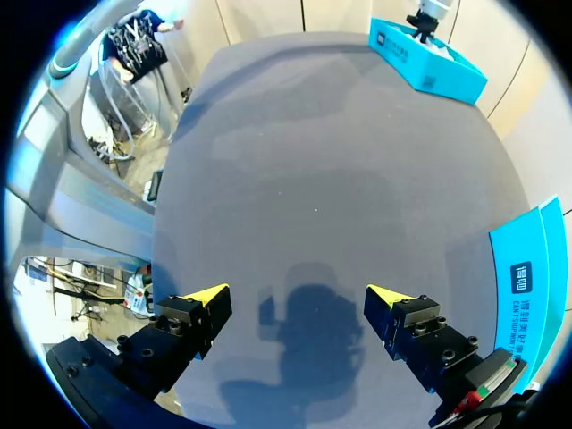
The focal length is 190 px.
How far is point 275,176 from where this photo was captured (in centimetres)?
29.1

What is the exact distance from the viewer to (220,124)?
347 millimetres

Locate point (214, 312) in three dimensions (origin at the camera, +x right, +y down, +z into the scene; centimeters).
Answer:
(-4.6, 5.1, 8.7)

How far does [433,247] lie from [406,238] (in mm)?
54

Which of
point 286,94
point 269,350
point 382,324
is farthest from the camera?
point 286,94

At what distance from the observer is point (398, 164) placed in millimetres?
282

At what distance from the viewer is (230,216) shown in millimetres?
277

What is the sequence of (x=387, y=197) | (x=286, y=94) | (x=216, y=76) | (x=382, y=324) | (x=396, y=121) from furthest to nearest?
(x=216, y=76), (x=286, y=94), (x=396, y=121), (x=387, y=197), (x=382, y=324)

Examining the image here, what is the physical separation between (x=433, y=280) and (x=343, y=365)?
180mm

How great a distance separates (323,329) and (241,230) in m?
0.181

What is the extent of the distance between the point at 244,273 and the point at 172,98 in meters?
1.745

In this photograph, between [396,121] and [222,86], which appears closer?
[396,121]

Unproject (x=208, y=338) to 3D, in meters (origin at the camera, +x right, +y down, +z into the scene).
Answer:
(-0.046, 0.061, 0.075)

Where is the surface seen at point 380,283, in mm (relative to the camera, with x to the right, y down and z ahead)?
(111, 87, 229)

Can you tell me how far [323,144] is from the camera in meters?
0.304

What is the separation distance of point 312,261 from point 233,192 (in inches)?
6.44

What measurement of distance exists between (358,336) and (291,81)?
1.763ft

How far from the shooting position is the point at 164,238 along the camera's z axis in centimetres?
27.5

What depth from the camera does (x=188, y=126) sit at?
362 mm

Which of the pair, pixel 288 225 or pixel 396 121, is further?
pixel 396 121

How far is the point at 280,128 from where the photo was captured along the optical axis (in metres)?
0.324

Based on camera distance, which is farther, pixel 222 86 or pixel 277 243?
pixel 222 86

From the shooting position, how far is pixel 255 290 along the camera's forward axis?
0.789 feet
